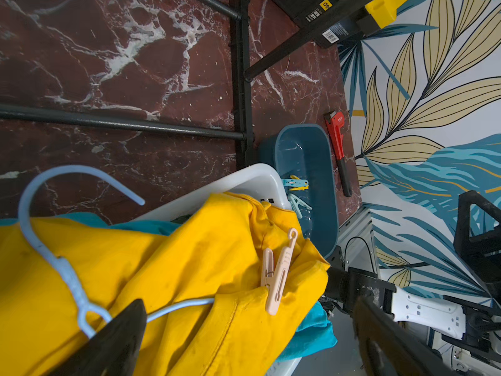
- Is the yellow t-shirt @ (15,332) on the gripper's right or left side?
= left
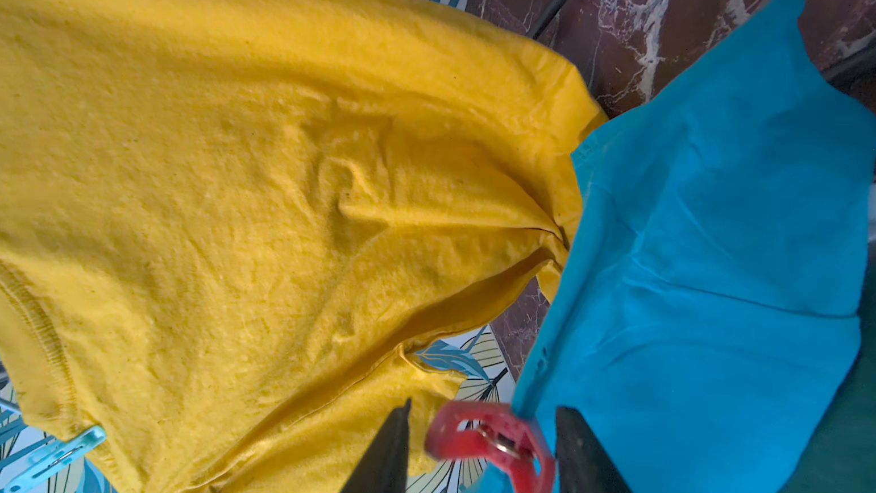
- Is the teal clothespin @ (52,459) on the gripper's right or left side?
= left
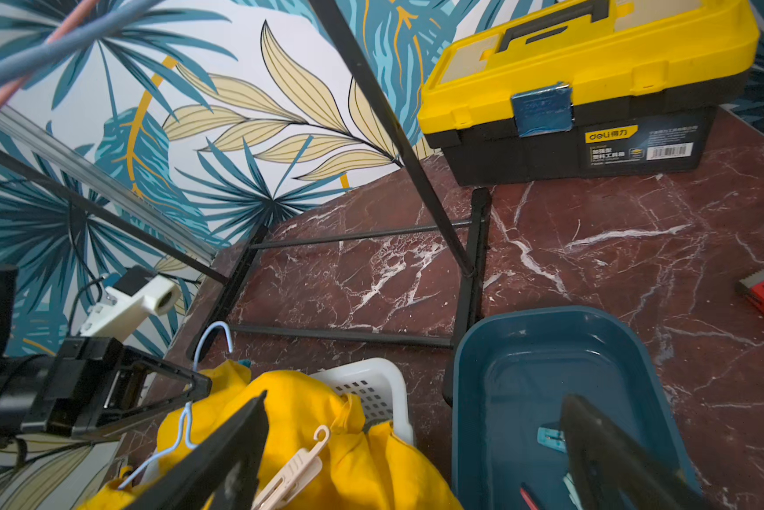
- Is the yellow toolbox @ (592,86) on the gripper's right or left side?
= right
